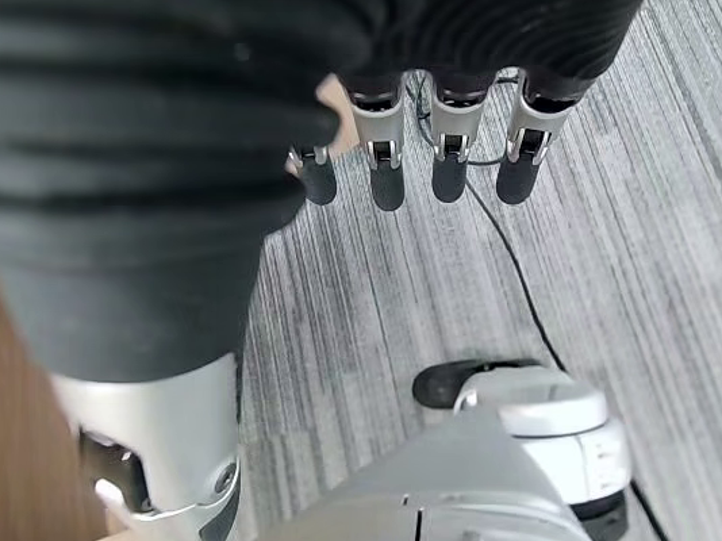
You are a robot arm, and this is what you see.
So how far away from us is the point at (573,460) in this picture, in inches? 10.2 in.
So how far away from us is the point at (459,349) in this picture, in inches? 23.3 in.
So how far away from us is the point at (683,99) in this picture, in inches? 22.9 in.
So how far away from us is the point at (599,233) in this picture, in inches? 22.6 in.
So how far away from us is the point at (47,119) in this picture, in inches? 1.7 in.
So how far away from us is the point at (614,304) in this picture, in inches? 21.6 in.
